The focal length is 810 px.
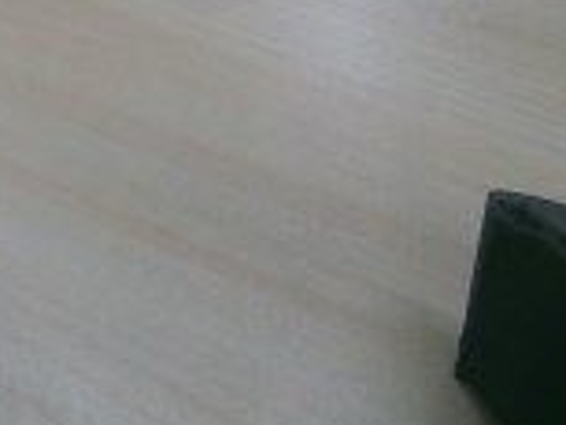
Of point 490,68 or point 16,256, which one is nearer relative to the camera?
point 16,256

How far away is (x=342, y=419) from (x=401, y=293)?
0.070 ft

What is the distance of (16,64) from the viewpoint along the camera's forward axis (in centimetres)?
13.1

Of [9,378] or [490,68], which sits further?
[490,68]

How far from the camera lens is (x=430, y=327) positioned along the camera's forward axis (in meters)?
0.120

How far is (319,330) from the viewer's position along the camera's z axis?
0.382 feet

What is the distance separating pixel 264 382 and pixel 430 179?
0.044 metres

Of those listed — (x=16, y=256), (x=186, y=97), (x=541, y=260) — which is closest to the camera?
(x=541, y=260)

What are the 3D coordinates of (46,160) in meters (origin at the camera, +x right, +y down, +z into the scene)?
(-0.037, -0.008, 0.122)

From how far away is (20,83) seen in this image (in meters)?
0.129

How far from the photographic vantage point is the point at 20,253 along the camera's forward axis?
4.45 inches

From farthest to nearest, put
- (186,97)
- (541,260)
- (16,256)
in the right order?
(186,97) → (16,256) → (541,260)

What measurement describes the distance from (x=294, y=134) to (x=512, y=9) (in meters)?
0.052

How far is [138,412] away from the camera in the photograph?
0.344 ft

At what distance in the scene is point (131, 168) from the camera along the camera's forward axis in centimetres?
12.4

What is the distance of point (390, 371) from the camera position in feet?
0.379

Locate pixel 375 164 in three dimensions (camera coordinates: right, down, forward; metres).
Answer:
(0.014, -0.008, 0.134)

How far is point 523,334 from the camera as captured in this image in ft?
0.298

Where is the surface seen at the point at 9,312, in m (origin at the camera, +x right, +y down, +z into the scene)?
(-0.038, 0.014, 0.108)

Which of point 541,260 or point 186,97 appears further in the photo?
point 186,97

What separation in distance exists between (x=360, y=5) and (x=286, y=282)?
60mm

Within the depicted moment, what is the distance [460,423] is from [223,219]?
0.042 metres
